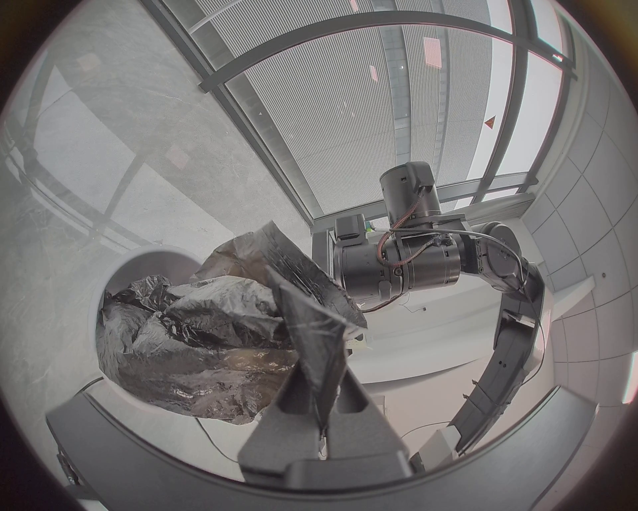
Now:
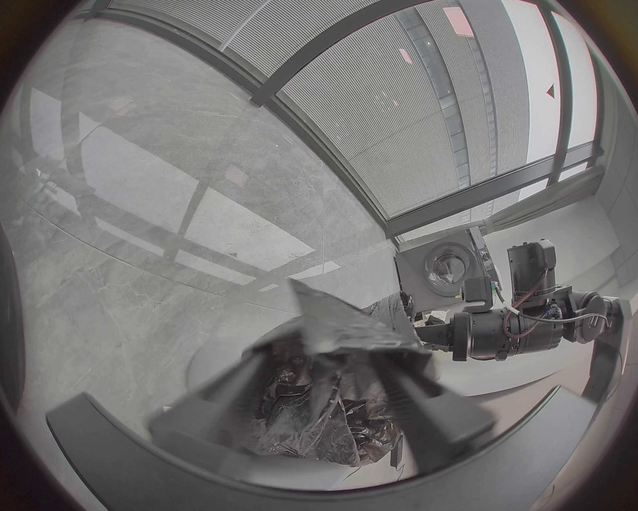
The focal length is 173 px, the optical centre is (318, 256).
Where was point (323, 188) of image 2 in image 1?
[249, 177]
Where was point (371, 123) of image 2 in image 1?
[305, 125]
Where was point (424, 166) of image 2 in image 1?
[351, 172]
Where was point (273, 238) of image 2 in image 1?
[186, 211]
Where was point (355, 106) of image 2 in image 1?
[294, 108]
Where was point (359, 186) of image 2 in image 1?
[288, 181]
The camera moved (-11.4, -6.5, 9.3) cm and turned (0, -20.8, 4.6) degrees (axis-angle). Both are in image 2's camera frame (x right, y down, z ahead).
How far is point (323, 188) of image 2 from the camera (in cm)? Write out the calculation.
Same point in image 1: (249, 177)
Lens distortion: too large to triangulate
Depth ≈ 86.0 cm
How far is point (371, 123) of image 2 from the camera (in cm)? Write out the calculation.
Same point in image 1: (305, 125)
Lens distortion: too large to triangulate
Depth ≈ 82.9 cm
